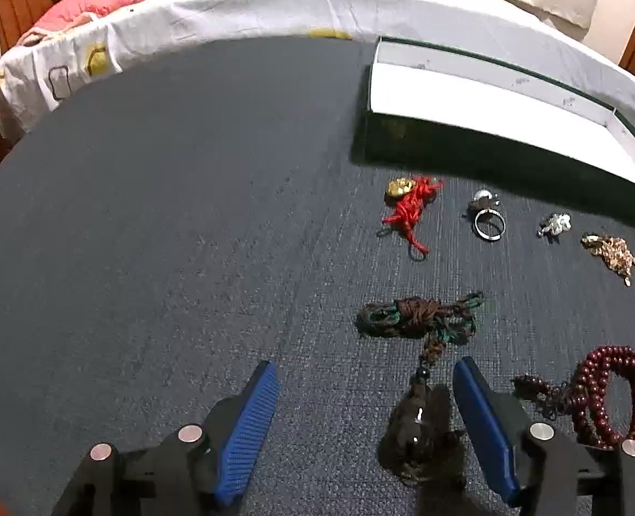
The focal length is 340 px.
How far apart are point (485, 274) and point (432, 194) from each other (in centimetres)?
5.6

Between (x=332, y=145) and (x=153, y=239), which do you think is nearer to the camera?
(x=153, y=239)

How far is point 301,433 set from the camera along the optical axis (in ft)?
0.360

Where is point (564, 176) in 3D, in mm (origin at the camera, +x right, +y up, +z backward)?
(166, 60, -178)

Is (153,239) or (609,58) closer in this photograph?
(153,239)

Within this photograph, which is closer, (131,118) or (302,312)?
(302,312)

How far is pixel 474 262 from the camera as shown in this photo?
15.7 centimetres

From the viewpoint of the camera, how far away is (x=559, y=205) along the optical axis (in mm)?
188

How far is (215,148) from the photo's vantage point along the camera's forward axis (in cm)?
22.1

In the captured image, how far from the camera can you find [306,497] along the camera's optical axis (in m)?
0.095

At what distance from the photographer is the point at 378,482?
0.097 m

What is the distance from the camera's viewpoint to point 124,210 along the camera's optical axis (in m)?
0.186

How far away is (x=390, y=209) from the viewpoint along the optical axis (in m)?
0.179

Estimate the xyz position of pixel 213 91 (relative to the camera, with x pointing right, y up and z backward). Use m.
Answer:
(-0.108, 0.166, -0.293)

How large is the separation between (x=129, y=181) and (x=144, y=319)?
0.384 feet

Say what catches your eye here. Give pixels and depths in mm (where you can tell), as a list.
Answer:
- dark pendant [420, 435]: 98 mm
- green-brown cord [417, 319]

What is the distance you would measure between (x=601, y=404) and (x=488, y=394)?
8.5cm

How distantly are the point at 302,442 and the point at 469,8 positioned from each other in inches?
25.20
